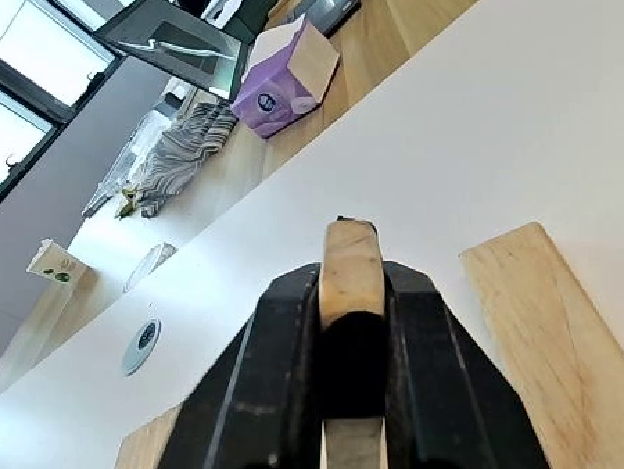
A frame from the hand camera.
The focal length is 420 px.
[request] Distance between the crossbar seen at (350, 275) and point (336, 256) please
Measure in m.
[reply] roughly 0.008 m
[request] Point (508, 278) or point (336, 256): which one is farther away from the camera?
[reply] point (508, 278)
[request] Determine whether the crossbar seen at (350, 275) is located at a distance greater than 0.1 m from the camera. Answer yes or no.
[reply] no
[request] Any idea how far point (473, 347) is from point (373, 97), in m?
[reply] roughly 0.345 m
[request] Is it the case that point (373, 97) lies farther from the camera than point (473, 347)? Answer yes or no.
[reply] yes
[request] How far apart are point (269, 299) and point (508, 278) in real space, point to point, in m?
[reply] roughly 0.113 m
